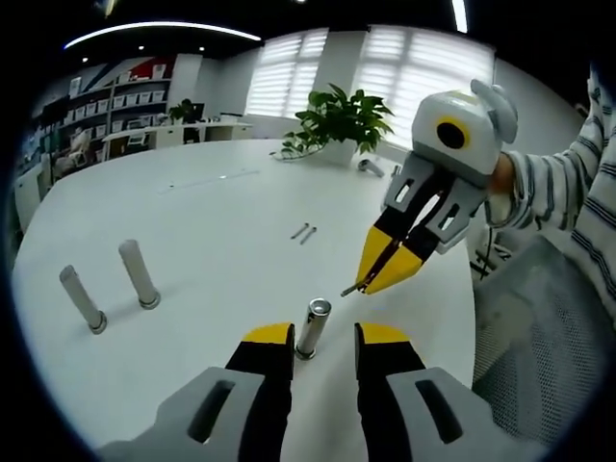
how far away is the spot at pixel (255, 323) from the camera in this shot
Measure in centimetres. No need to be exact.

16 cm

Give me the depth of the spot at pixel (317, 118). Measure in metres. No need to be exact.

0.70 m

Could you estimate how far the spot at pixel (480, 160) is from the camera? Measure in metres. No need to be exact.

0.10 m

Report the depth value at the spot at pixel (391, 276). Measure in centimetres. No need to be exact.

14 cm

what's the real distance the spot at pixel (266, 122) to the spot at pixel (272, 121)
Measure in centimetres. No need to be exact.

18 cm

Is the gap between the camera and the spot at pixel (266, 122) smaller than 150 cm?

no

